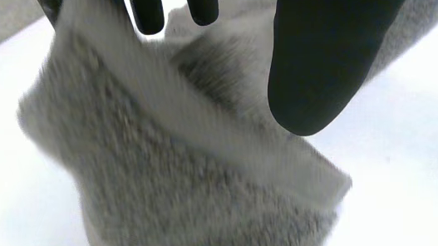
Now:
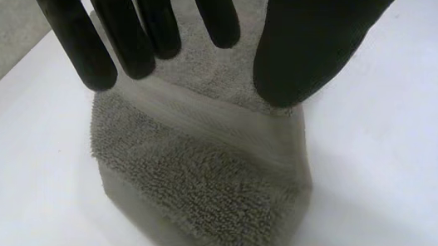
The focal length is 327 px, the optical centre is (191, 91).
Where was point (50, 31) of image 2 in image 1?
[33, 22]
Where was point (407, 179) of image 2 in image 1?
out of view
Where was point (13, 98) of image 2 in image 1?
out of view
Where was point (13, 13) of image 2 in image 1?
out of view
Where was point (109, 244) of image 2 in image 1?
out of view
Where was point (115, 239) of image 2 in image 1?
out of view
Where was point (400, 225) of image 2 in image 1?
out of view
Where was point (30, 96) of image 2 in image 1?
out of view
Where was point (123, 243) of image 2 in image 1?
out of view
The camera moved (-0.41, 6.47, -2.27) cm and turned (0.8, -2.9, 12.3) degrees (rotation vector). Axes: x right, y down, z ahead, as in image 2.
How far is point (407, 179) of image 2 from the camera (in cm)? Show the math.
Same point in image 1: out of view, so can't triangulate
Depth ~ 22.3 cm
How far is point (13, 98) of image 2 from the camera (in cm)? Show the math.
Same point in image 1: out of view, so can't triangulate
Depth ~ 52.3 cm
